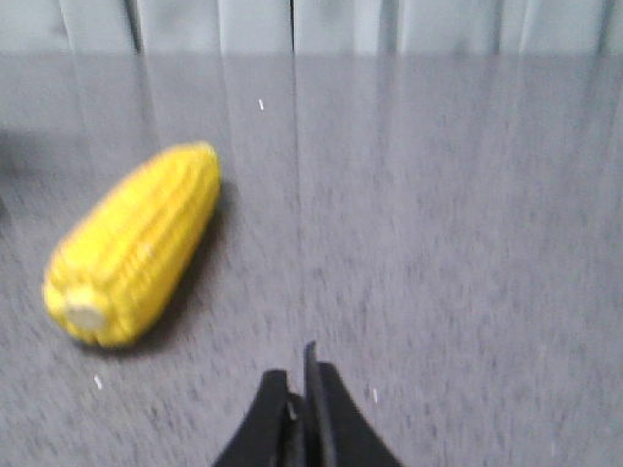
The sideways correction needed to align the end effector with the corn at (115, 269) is 7.6 cm to the left.
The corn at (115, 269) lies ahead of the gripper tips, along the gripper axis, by 13.3 cm.
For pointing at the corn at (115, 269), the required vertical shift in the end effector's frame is down.
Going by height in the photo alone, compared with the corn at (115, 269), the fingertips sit lower.
